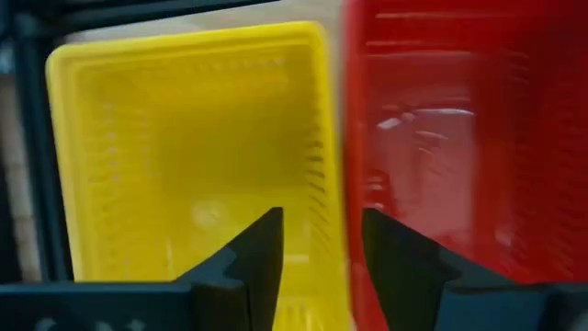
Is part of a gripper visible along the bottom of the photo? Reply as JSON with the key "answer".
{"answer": "yes"}
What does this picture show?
A robot gripper's dark fingers are poised over a yellow plastic basket and a red one that sit side by side.
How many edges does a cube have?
A cube has twelve edges.
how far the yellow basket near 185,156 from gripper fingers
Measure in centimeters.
15.6cm.
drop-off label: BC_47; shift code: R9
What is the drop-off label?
BC_47
